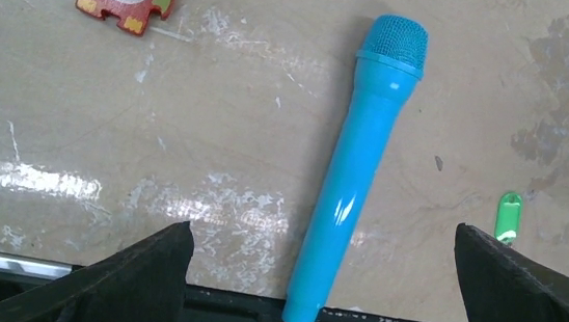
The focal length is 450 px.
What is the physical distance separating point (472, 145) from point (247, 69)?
0.665 feet

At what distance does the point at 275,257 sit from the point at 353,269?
0.222 feet

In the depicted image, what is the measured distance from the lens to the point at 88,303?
0.092 metres

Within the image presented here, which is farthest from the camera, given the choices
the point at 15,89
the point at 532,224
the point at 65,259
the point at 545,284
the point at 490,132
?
the point at 532,224

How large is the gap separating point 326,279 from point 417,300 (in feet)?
0.382

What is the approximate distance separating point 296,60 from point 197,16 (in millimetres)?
71

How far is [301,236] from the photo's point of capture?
34.5 centimetres

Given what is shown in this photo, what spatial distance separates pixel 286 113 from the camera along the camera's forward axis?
32.2 centimetres

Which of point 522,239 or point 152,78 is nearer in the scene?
point 152,78

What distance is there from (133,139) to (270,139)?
0.089 meters

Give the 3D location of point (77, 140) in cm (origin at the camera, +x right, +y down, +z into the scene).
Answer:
(-12.6, -1.3, 29.4)

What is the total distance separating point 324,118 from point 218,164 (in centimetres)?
8.3

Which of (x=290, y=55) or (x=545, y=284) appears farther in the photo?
(x=290, y=55)

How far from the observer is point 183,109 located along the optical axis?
0.998ft

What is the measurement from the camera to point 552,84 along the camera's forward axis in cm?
37.8

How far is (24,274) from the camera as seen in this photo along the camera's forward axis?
300mm

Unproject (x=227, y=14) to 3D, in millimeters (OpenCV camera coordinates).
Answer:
(-36, -96, 299)

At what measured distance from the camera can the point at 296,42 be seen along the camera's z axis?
31.3 cm

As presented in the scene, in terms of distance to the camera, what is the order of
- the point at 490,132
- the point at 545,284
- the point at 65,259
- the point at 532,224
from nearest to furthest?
1. the point at 545,284
2. the point at 65,259
3. the point at 490,132
4. the point at 532,224

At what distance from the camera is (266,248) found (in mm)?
340

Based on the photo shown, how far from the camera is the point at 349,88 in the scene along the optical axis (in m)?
0.330

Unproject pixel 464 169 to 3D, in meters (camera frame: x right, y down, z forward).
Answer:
(0.157, 0.008, 0.371)

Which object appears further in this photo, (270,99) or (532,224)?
(532,224)
